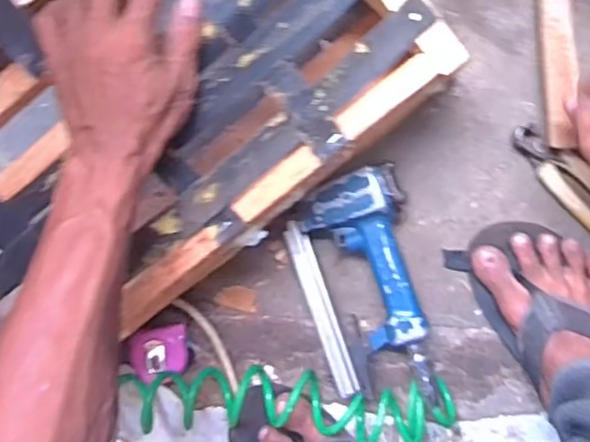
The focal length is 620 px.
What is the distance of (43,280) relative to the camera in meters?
0.41

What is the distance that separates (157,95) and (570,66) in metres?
0.37

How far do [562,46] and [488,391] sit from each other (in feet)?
1.15

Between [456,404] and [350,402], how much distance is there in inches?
4.45

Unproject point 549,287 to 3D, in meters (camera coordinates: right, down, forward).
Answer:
(0.243, 0.063, 0.582)

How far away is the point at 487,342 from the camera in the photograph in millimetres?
632

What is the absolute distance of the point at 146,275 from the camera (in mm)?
526

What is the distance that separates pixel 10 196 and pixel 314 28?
269 mm

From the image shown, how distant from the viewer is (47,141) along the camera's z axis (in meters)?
0.50

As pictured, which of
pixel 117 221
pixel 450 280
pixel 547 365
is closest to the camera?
pixel 117 221

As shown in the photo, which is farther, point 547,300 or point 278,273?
point 278,273

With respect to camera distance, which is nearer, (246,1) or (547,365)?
(246,1)

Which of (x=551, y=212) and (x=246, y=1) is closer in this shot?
(x=246, y=1)

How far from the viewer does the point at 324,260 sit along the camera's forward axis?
0.64 meters

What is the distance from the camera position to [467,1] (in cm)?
58.2

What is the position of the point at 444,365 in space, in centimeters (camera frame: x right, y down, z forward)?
(15.3, 14.5, 64.0)

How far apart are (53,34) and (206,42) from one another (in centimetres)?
10.5

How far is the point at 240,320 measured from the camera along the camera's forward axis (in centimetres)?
67.4

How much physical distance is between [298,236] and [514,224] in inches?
8.39

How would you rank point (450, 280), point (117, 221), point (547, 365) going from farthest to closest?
1. point (450, 280)
2. point (547, 365)
3. point (117, 221)

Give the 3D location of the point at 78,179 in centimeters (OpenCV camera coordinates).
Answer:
(-14.5, -3.0, 43.8)

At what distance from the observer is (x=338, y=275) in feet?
2.12

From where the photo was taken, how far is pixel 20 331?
1.312 feet
